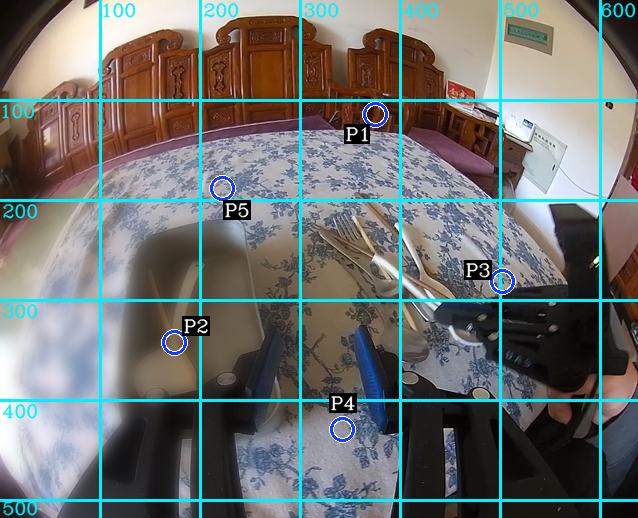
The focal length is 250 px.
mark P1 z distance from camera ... 726 mm.
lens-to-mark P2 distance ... 185 mm.
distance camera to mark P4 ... 166 mm.
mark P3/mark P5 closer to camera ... Mark P3.
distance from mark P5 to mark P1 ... 647 mm.
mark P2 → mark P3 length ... 413 mm.
